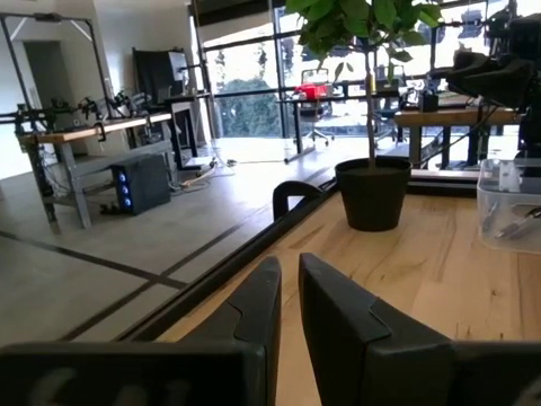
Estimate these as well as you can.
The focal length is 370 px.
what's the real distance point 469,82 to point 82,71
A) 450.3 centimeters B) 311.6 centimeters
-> A
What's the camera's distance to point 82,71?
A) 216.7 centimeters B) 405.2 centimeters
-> B
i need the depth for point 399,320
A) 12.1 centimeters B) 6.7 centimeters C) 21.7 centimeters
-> B
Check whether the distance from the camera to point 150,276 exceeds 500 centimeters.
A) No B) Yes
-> A
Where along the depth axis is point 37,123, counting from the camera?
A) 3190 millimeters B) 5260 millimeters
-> A
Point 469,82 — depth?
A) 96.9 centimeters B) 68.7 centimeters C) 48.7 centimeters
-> C
